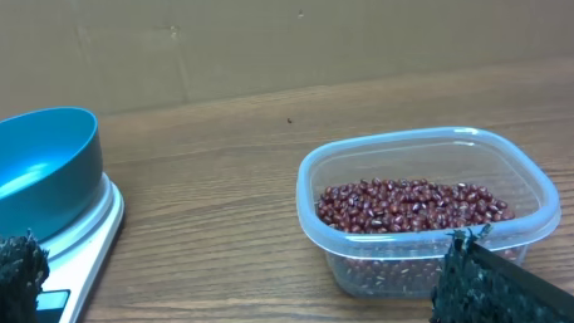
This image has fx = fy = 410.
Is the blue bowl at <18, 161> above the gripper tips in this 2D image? Yes.
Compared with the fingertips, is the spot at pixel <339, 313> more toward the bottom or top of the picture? Bottom.
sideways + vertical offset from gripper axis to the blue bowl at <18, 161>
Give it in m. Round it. 0.24 metres left, 0.16 metres down.
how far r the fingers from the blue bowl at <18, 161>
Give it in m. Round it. 0.41 metres.
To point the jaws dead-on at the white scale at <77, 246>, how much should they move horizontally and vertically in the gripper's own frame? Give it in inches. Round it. 6 inches left, 7 inches down.
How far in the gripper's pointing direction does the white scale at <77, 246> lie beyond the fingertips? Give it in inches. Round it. 8 inches.
